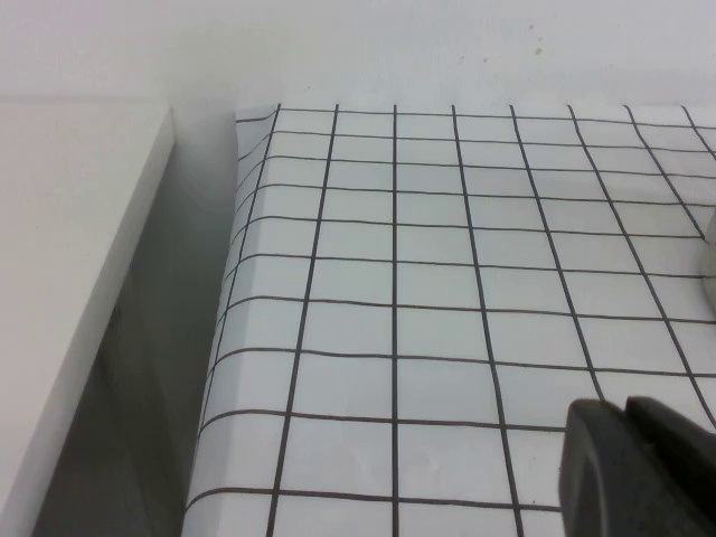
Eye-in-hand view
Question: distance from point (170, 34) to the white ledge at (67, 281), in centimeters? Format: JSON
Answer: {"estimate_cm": 25.9}

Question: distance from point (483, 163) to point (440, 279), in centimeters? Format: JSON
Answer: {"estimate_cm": 15.4}

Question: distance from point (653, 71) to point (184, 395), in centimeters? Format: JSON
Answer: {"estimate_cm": 60.9}

